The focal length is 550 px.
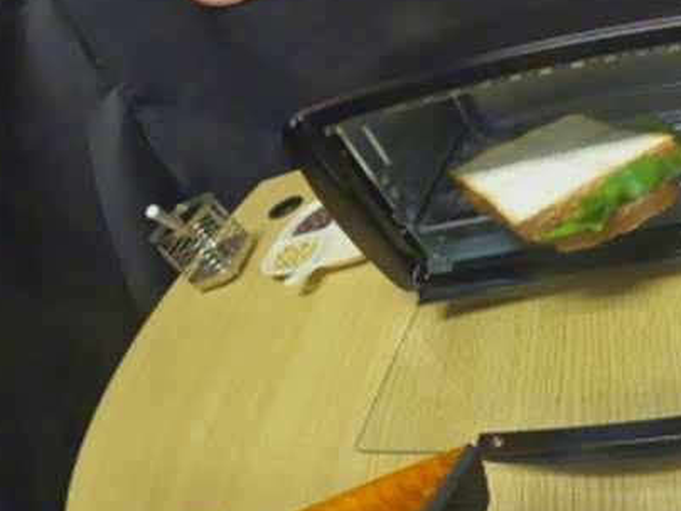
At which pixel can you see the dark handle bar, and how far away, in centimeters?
[632,430], 21.1 centimeters

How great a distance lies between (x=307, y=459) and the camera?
35.1 centimetres

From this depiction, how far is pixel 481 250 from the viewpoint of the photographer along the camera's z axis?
1.268ft

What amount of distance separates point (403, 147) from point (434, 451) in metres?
0.238

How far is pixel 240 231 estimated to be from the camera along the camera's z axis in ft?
2.463

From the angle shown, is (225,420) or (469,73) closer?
(469,73)

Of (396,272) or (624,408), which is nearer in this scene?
(624,408)

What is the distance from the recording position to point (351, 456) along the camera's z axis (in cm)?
33.1

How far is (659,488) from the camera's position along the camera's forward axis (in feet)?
0.659

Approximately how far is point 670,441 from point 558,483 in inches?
2.50

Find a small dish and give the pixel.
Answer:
(309, 247)

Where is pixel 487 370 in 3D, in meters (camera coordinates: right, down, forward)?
(0.088, 0.082, 0.328)

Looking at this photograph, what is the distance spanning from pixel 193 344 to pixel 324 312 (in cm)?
18.5

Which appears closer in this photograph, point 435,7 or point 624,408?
point 624,408

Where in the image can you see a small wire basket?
(201, 242)

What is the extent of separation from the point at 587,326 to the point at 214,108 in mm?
1001

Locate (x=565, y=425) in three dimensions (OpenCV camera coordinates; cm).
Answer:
(11.2, 10.5, 26.1)

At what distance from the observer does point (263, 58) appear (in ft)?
3.209

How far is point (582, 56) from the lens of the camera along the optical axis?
0.233 m

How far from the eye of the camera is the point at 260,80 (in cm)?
101.7
